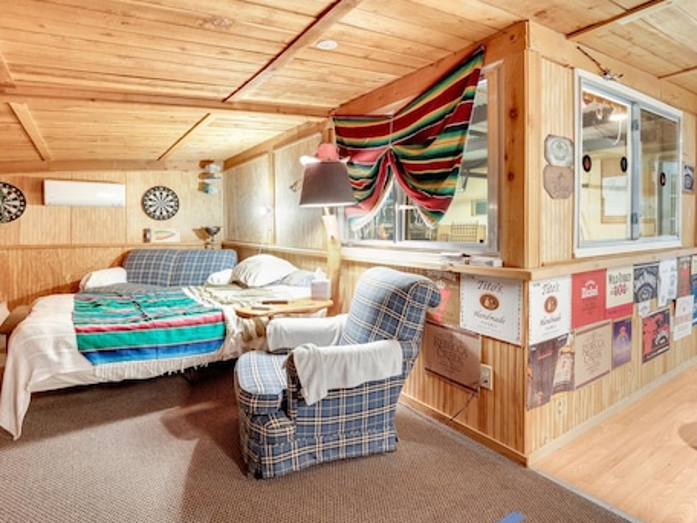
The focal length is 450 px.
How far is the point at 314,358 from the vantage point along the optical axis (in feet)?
7.23

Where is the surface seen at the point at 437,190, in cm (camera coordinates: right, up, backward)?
(55, 44, -276)

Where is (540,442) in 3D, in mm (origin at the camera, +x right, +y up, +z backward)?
(1037, -978, -2422)

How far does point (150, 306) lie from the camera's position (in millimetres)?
3619

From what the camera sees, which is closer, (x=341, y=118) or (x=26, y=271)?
(x=341, y=118)

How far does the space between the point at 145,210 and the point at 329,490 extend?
16.5ft

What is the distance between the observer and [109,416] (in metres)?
3.04

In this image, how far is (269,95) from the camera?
11.1 ft

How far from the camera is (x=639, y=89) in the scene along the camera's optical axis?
10.1ft

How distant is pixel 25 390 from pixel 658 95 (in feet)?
15.2

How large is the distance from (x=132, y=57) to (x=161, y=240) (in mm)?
3952

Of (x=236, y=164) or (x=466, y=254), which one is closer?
(x=466, y=254)

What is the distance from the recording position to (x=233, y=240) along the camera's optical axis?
622cm

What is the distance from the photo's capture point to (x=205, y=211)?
6.41m

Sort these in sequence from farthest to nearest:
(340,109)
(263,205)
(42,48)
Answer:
1. (263,205)
2. (340,109)
3. (42,48)

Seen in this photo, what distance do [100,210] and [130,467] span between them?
436 centimetres

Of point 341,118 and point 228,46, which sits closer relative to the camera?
point 228,46

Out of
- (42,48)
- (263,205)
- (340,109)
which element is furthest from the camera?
(263,205)

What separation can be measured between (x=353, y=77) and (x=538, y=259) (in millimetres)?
1685

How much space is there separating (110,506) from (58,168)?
15.9 feet

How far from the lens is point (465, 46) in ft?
8.34

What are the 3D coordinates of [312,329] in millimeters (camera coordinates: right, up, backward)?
(-227, -432, -2893)

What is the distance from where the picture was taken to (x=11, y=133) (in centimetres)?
402
